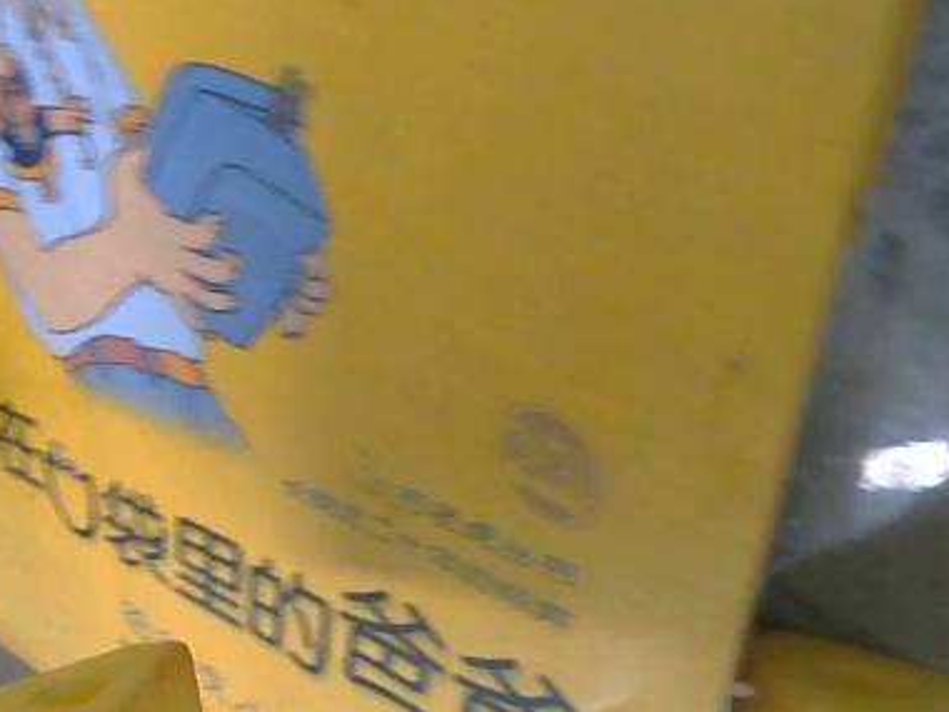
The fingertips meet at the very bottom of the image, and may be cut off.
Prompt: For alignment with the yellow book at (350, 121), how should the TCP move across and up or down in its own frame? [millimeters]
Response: left 10 mm; up 52 mm

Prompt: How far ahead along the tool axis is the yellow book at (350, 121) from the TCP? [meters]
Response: ~0.012 m

